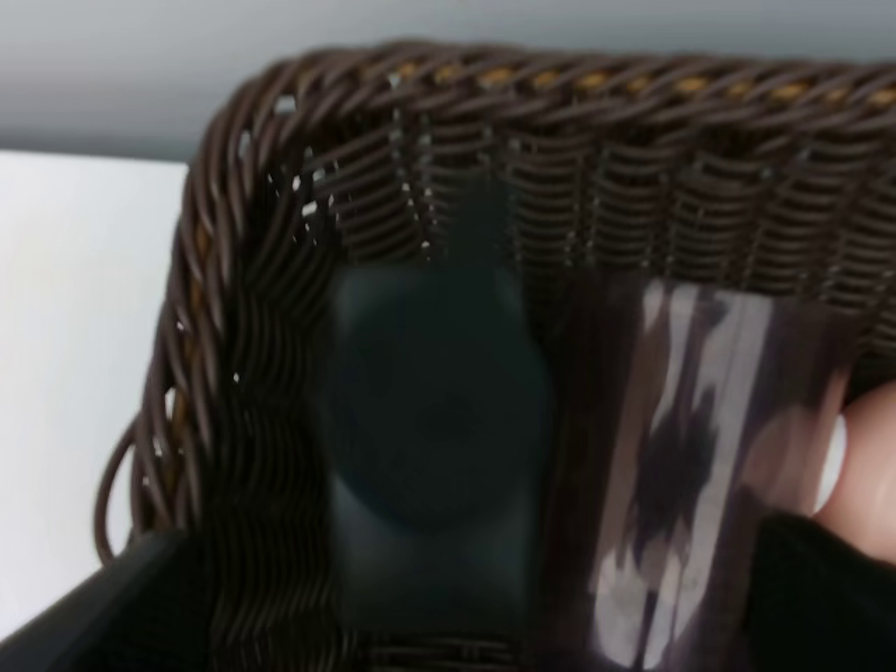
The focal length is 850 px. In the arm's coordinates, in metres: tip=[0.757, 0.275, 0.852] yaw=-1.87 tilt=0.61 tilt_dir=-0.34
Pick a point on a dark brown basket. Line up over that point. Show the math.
Dark brown basket: at (738, 174)
Spot straight below the gripper: (464, 541)
Offset right in the image ≈ 0.073 m
Offset up in the image ≈ 0.092 m
Image right, in the arm's axes = (cos(yaw), sin(yaw)) = (cos(-1.87), sin(-1.87)) = (-0.295, -0.956)
Image up, in the arm's axes = (-sin(yaw), cos(yaw)) = (0.956, -0.295)
Move = offset right × image right + offset up × image up = 0.073 × (-0.295, -0.956) + 0.092 × (0.956, -0.295) = (0.066, -0.097) m
New position = tip + move = (0.757, 0.275) + (0.066, -0.097) = (0.823, 0.178) m
Length of the move = √(0.066² + (-0.097)²) = 0.117 m
Already lined up (within 0.02 m)? 0.117 ≥ 0.02, so no
